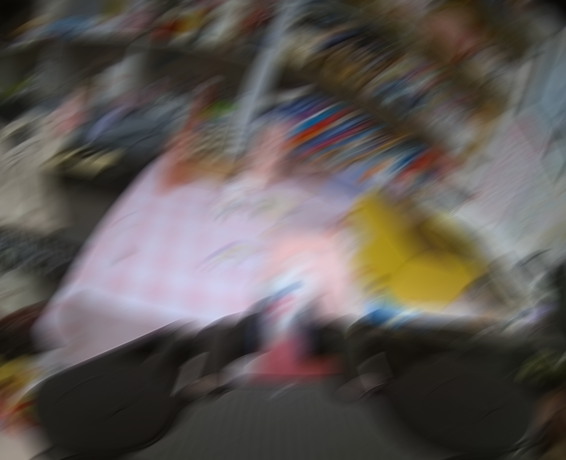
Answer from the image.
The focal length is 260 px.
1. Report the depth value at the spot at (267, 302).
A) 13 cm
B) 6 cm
A
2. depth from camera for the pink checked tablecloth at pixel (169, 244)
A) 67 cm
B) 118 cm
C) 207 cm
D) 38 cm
D
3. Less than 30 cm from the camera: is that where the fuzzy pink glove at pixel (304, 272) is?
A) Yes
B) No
A
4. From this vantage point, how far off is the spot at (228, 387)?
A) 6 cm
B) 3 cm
A
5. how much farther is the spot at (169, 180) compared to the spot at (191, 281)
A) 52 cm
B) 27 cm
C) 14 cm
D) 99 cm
C
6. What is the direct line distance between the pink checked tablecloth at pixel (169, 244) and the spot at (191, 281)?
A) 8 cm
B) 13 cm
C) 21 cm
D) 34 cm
A
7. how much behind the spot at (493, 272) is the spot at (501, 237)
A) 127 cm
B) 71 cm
B
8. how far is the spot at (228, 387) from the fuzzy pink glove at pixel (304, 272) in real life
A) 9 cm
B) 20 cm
A
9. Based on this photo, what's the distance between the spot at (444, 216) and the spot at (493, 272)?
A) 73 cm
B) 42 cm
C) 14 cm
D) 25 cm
D
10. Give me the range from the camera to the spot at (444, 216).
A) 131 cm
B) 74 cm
B
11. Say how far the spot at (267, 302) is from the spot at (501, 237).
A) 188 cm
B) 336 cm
A
